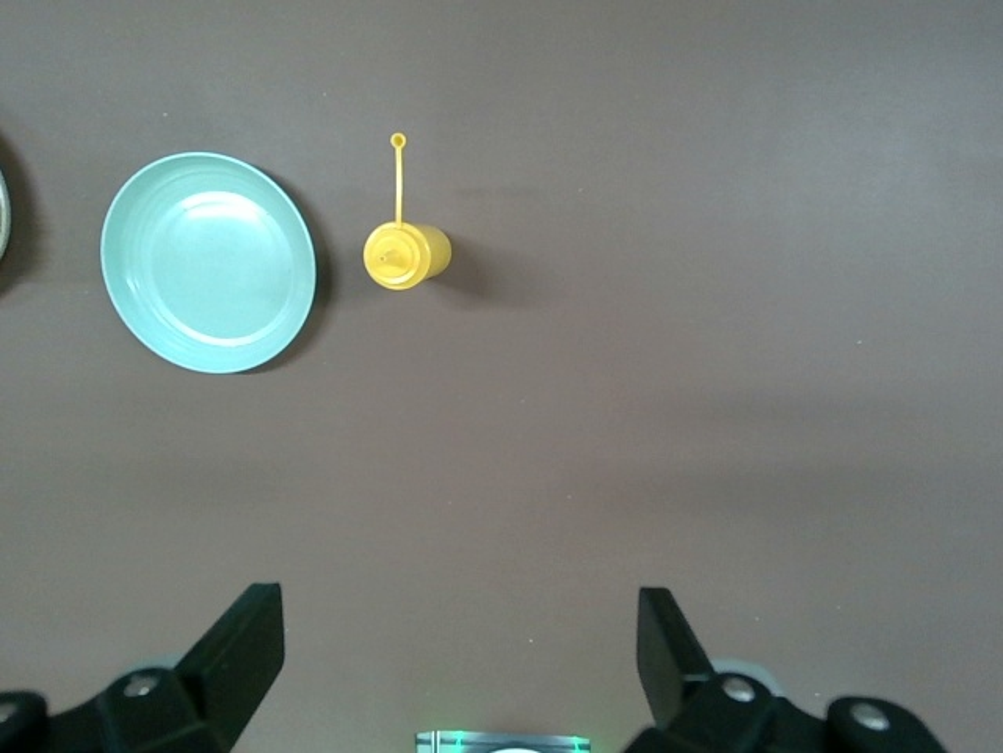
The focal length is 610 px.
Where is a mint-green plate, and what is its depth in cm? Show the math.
Location: (207, 250)
Endpoints: (128, 182), (288, 343)
Apparent size = sqrt((288 - 128)^2 + (343 - 182)^2) = 227 px
True size: about 19.8 cm
Depth = focal length * true size / apparent size = 610 * 19.8 / 227 = 53.2 cm
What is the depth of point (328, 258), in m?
0.569
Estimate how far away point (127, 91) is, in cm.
54.3
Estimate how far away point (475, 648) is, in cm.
65.5
